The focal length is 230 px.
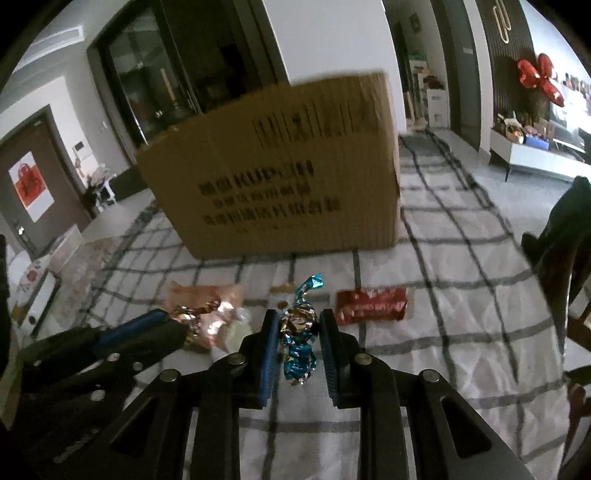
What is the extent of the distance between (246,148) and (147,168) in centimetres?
11.0

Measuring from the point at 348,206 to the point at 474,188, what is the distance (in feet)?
0.677

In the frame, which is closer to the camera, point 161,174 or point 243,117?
point 243,117

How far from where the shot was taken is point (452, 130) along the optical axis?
7.572ft

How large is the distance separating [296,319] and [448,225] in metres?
0.192

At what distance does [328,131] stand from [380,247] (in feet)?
0.371

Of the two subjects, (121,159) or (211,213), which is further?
(121,159)

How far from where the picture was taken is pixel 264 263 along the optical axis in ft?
0.761

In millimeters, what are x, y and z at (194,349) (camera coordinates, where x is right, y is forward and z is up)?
(-92, 173, -84)

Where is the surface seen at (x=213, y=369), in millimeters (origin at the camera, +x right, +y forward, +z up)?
(-30, 69, -41)

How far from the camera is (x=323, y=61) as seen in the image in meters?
0.858

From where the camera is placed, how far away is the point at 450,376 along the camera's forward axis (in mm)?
107

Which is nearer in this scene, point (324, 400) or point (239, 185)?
point (324, 400)

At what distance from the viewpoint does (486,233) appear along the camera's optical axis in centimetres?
17.6

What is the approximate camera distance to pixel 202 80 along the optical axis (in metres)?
2.431

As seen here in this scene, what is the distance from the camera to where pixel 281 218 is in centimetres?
19.3

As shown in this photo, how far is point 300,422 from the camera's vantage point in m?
0.116

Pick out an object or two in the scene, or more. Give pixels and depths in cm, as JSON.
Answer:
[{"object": "blue foil candy", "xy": [299, 343], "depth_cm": 10.6}, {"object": "red snack packet", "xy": [371, 304], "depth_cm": 14.8}]
